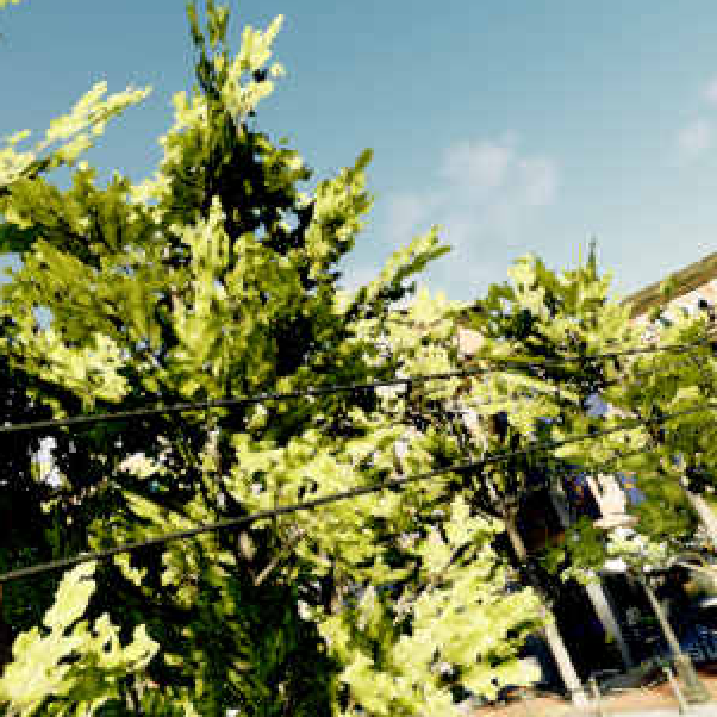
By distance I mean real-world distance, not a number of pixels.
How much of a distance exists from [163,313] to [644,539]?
47.7 feet

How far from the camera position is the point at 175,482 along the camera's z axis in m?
8.01

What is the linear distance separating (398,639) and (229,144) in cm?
574

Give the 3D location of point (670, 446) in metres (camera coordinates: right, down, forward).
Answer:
(6.36, 1.63, 17.48)

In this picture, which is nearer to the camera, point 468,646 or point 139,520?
point 468,646

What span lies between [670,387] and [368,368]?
1025cm

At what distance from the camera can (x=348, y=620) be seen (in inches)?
316

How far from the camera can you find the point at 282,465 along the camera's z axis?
706 centimetres

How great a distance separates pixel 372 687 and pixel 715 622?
17580 millimetres

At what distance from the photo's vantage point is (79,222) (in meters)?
9.24

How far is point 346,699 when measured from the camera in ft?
24.9

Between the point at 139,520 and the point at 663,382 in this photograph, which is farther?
the point at 663,382

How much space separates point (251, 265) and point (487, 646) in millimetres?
4643

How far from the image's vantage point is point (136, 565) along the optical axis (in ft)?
30.8

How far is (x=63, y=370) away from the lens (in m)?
8.79

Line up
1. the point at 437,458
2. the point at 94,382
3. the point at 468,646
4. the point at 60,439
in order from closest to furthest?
the point at 468,646 → the point at 94,382 → the point at 60,439 → the point at 437,458

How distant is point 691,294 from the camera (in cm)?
3845

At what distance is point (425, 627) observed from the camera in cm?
879

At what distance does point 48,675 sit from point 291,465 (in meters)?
3.57

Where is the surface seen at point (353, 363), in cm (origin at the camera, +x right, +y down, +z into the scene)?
(-12, -1, 947)

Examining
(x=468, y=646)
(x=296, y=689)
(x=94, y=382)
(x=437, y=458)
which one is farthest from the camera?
(x=437, y=458)

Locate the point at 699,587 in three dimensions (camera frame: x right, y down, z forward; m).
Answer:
(10.96, 7.19, 28.55)

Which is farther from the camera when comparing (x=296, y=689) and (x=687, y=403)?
(x=687, y=403)
